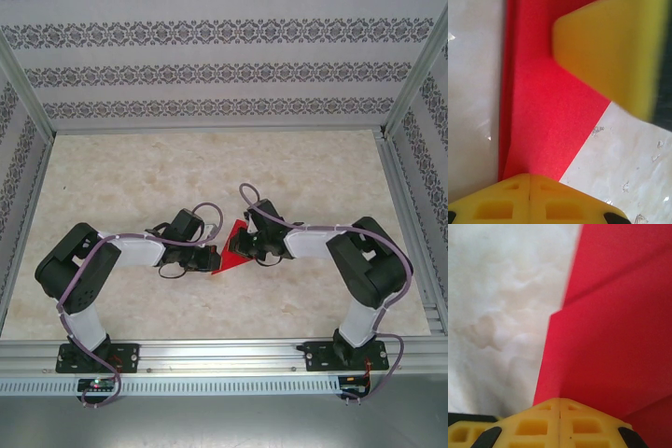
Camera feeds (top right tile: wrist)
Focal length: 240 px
**To get my fingers lined up with the red paper at (544,103), which way and how far do I move sideways? Answer in meters. Return JSON. Use signs: + is right.**
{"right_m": 0.005}

**The red paper at (544,103) is how far from the camera? Answer in meters. Return JSON.**
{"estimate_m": 0.094}

**In the gripper's frame of reference, is the red paper at (544,103) up or down from the jaws' axis, and how much? Answer in meters. Return JSON. Count down as positive.**
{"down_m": -0.029}

